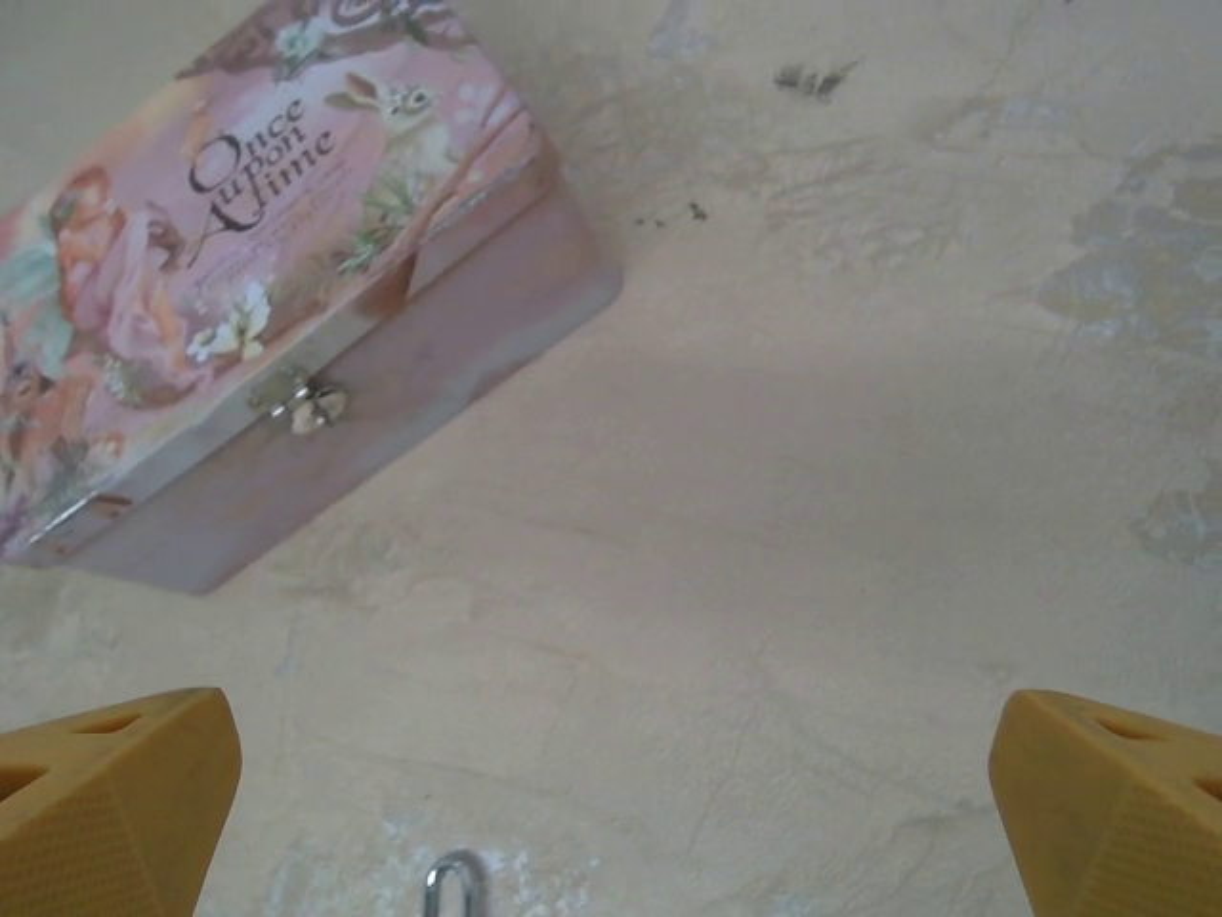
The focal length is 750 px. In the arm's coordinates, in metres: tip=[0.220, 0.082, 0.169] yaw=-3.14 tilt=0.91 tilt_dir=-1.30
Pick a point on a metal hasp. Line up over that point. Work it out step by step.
Metal hasp: pixel (461, 860)
Where the gripper would land: (780, 752)
Gap right in the picture ≈ -0.110 m
Gap up in the picture ≈ -0.035 m
Picture right, in the arm's axes = (cos(yaw), sin(yaw)) = (cos(-3.14), sin(-3.14)) = (-1.000, -0.002)
Picture up, in the arm's axes = (-sin(yaw), cos(yaw)) = (0.002, -1.000)
Move = gap right × picture right + gap up × picture up = -0.110 × (-1.000, -0.002) + (-0.035) × (0.002, -1.000) = (0.110, 0.035) m
New position = tip + move = (0.220, 0.082) + (0.110, 0.035) = (0.330, 0.117) m
Distance to move = √(0.110² + 0.035²) = 0.115 m
Lined up before the move (within 0.02 m)? 0.115 ≥ 0.02, so no
